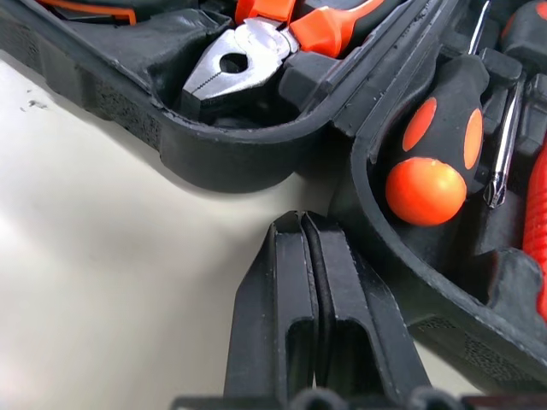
Tell which is farther away: the spot at x=244, y=314 or the spot at x=260, y=50.
The spot at x=260, y=50.

Say the depth of the spot at x=137, y=384.
7.3 cm.

How far is the spot at x=260, y=50 located from the spot at x=480, y=228?
8.2 cm.

Is the spot at x=382, y=66 nearer the camera than the spot at x=417, y=303, or is it the reverse?
The spot at x=417, y=303.

the camera and the spot at x=131, y=147 less than 8 cm apart?
Nope.

Checking: how far is the spot at x=131, y=147 from the spot at x=244, y=314?
6.6 cm.

Along the viewing direction, how far away is the spot at x=480, y=228?
9.7 cm.

